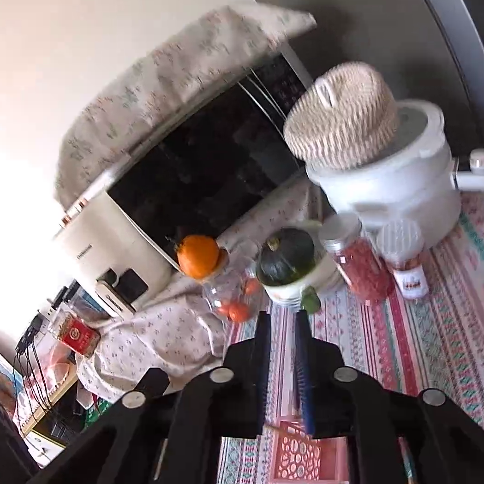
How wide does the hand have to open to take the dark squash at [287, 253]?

10 cm

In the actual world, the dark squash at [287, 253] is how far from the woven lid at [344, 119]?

23 cm

